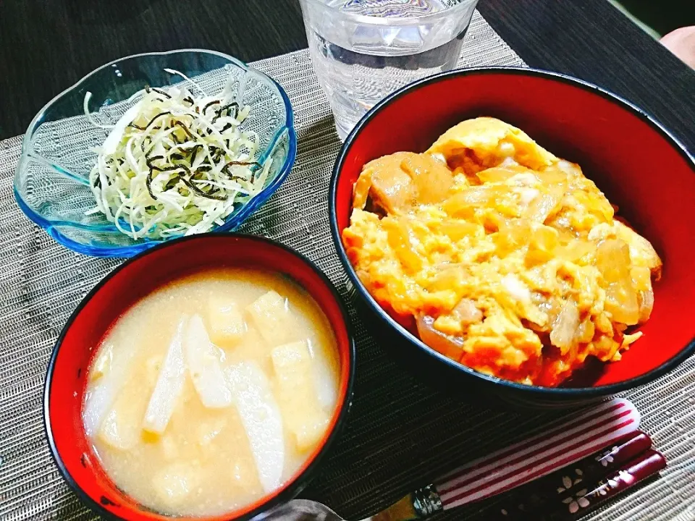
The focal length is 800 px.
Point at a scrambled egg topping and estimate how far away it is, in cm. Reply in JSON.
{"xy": [499, 254], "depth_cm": 29.0}
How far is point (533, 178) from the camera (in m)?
0.31
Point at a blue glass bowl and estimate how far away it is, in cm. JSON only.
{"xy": [108, 101], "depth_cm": 40.2}
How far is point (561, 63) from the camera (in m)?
0.44
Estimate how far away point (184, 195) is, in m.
0.37
